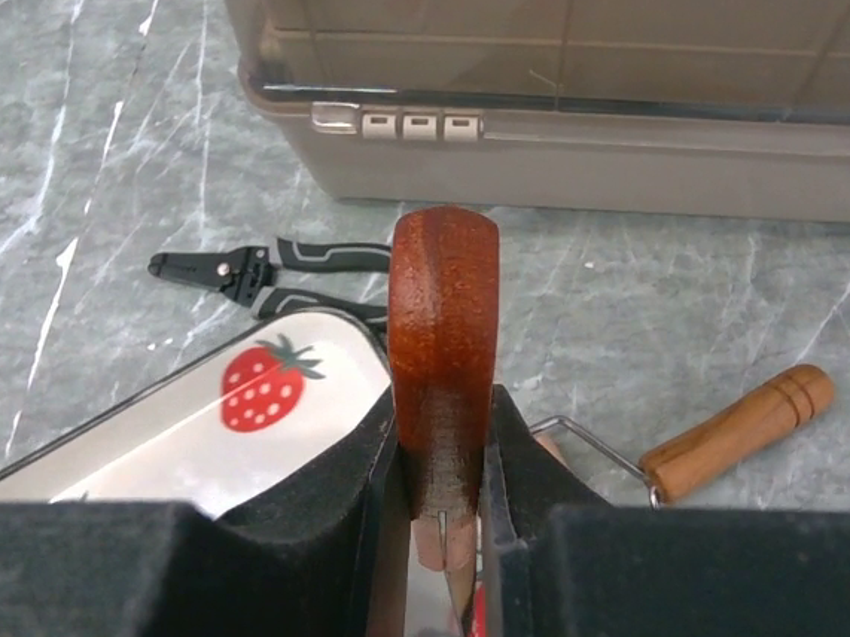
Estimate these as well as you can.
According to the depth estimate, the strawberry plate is 369 millimetres from the camera.
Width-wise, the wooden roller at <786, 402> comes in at 25 millimetres.
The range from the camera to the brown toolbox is 297 millimetres.
